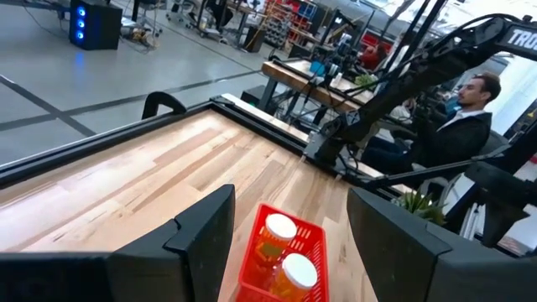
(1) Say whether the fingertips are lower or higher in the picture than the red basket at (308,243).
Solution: higher
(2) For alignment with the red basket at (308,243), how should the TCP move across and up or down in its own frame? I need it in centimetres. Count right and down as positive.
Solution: [5.0, 23.0]
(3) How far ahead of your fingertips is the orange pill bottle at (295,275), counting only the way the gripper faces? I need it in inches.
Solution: 6.0
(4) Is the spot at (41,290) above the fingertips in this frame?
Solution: no
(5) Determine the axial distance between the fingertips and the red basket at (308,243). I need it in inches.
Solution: 10.4
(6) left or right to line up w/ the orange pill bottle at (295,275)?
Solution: right
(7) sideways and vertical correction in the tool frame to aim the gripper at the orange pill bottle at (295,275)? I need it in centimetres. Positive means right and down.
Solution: [1.9, 18.8]
